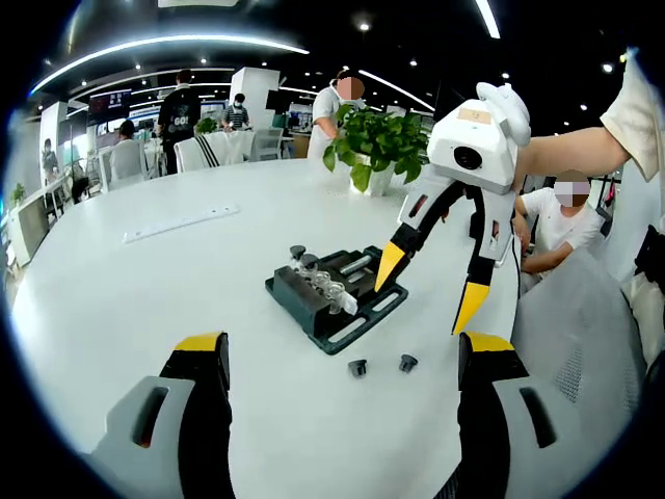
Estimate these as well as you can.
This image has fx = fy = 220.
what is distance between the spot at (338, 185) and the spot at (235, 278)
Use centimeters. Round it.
Approx. 59 cm
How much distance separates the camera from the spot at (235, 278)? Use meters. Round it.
Approx. 0.29 m
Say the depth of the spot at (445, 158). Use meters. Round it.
Approx. 0.15 m
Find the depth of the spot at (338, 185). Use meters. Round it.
Approx. 0.80 m
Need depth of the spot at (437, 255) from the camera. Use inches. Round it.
Approx. 17 in
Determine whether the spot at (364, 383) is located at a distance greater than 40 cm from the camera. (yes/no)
No
